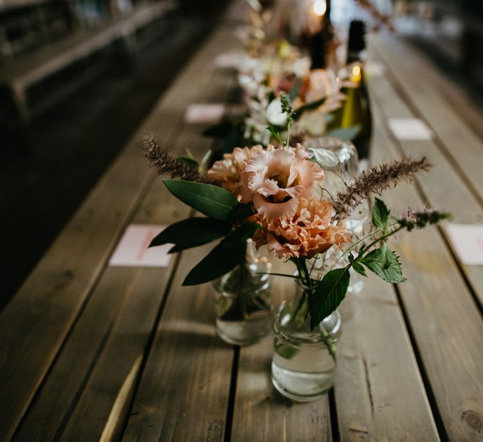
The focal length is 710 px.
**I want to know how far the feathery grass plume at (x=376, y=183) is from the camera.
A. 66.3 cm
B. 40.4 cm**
A

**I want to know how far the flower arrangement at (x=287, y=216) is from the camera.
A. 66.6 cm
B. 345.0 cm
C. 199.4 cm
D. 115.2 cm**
A

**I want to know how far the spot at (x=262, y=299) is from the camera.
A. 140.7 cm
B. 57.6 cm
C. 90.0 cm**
C

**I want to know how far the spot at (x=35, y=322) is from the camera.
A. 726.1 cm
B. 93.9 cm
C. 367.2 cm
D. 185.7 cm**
B

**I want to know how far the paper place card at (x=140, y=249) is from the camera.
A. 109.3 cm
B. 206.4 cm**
A

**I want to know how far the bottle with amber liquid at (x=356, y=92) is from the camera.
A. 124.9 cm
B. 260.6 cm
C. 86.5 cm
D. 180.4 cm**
A

